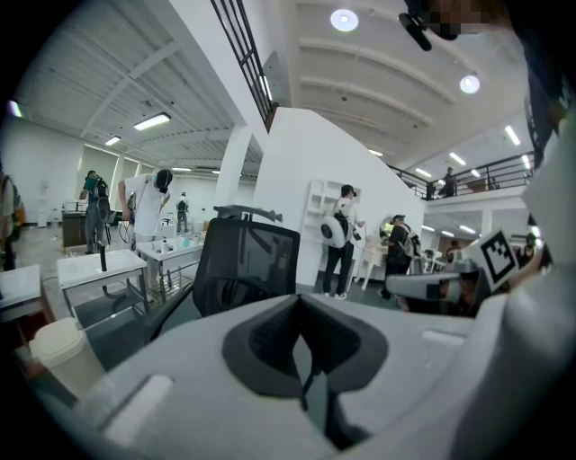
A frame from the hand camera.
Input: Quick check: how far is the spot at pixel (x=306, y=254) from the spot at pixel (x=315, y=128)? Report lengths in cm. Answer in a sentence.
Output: distance from the spot at pixel (x=306, y=254) to the spot at pixel (x=315, y=128) is roughly 281.8 cm
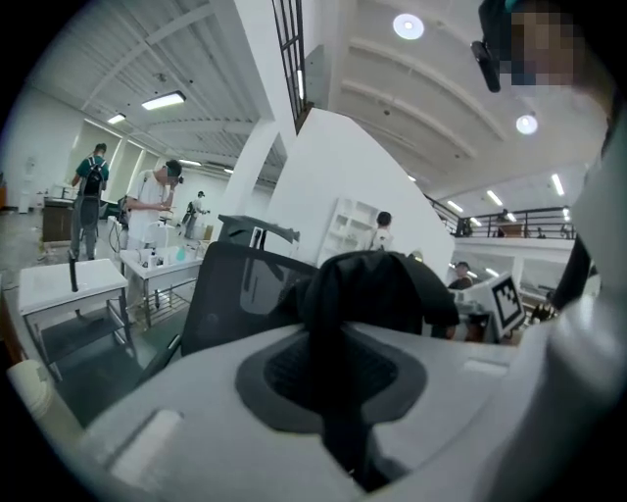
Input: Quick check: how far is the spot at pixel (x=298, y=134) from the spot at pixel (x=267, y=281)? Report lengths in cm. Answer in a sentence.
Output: distance from the spot at pixel (x=298, y=134) to the spot at pixel (x=267, y=281) is roughly 308.7 cm
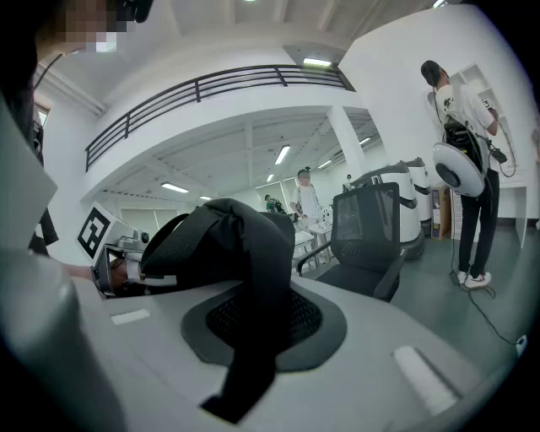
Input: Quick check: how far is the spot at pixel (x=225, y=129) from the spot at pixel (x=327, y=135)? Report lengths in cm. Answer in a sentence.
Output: distance from the spot at pixel (x=225, y=129) to the spot at pixel (x=327, y=135) is roughly 312.7 cm
